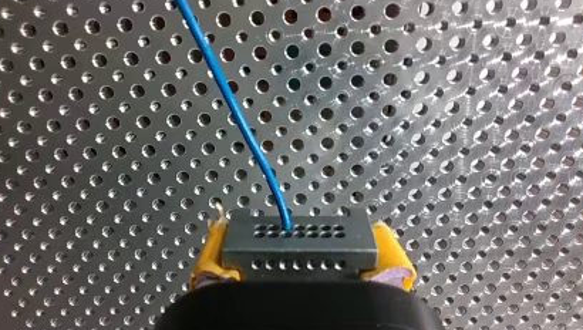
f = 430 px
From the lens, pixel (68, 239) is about 32 centimeters away.
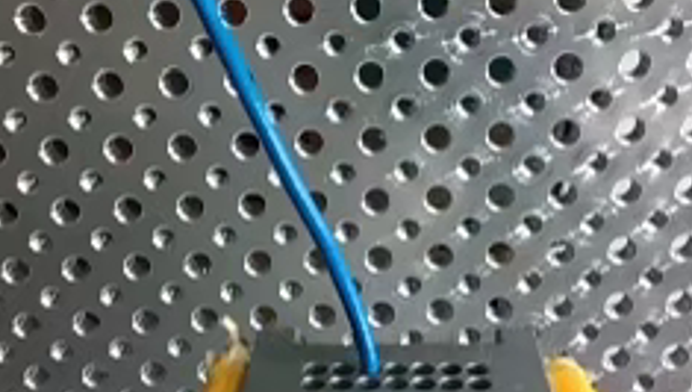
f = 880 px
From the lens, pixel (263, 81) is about 28 centimeters away.
